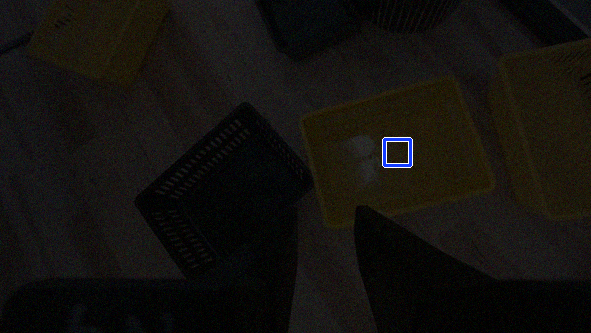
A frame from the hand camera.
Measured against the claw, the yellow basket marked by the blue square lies right.
